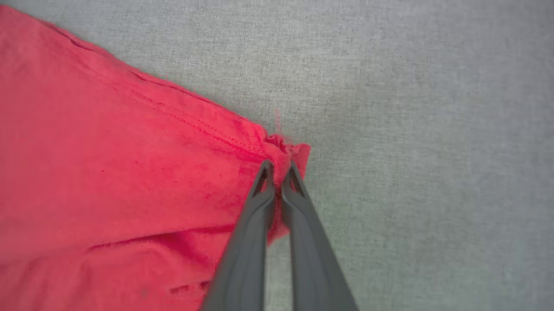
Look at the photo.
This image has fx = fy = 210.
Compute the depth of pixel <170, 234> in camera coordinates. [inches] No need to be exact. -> Pixel <170, 234> sits about 5in away.
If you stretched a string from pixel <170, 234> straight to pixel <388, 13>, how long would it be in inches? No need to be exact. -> Somewhere around 8in.
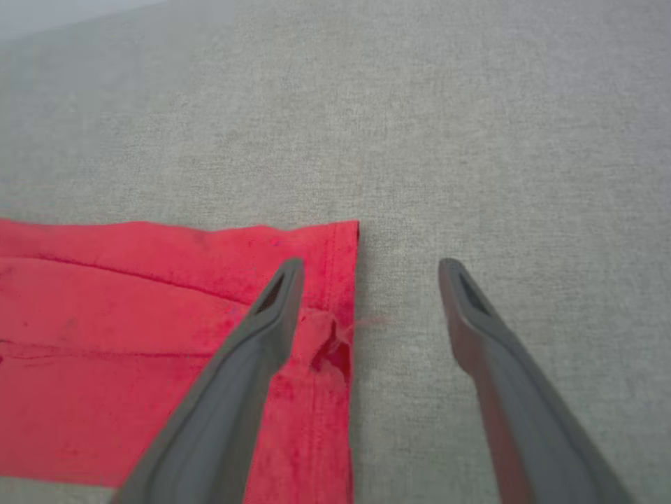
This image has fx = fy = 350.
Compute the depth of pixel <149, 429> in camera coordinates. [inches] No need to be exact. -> Pixel <149, 429> sits about 7in away.
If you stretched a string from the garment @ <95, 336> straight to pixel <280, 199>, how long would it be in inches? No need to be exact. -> Somewhere around 5in.
